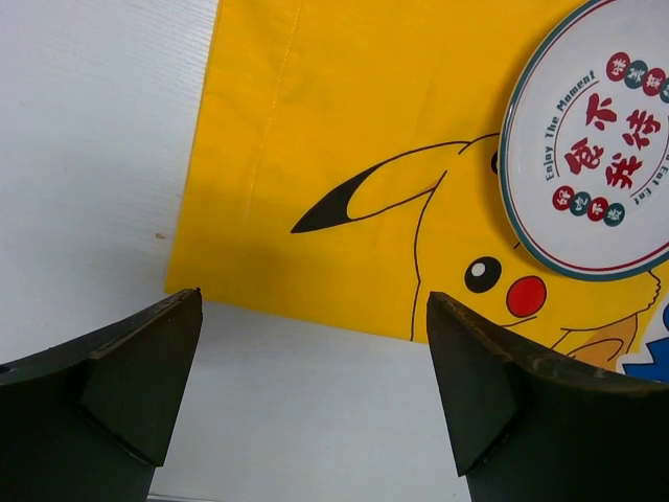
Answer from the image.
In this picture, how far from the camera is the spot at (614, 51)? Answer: ~0.276 m
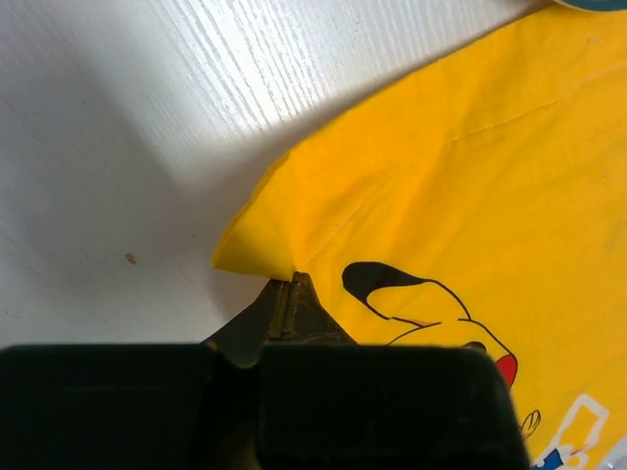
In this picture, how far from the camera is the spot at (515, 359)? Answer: ~0.290 m
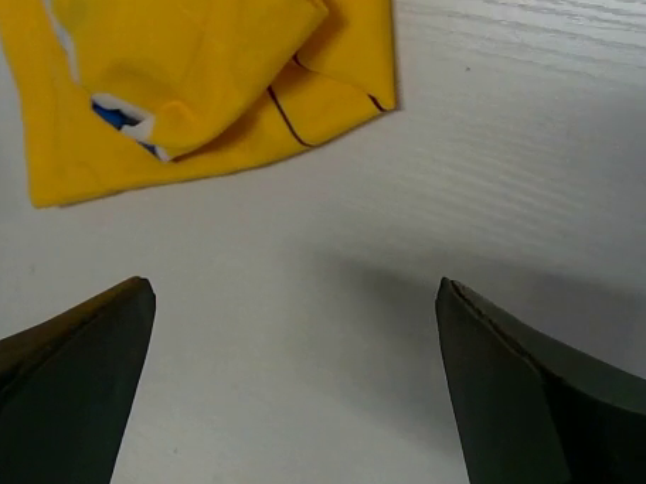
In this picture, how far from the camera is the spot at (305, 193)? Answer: ~0.228 m
